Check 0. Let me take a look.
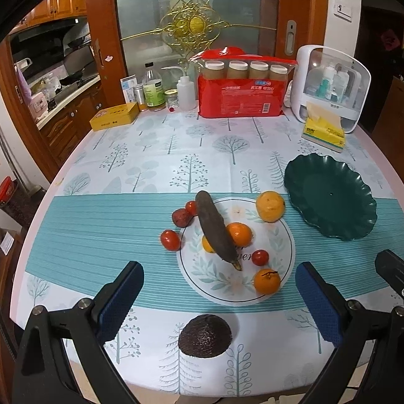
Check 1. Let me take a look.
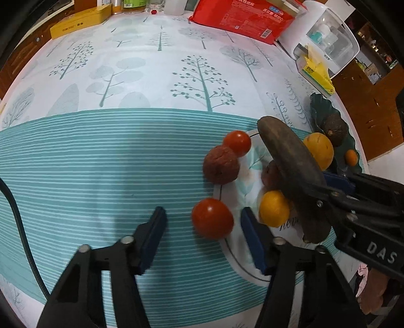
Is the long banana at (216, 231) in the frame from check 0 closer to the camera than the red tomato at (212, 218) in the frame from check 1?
No.
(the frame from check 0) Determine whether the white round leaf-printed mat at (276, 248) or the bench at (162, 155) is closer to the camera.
The white round leaf-printed mat.
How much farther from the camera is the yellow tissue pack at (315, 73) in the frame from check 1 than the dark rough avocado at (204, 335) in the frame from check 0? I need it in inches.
3.9 in.
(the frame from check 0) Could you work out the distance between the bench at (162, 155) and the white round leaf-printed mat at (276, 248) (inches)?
13.7 in.
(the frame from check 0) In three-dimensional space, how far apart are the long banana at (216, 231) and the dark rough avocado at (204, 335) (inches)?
5.5 in.
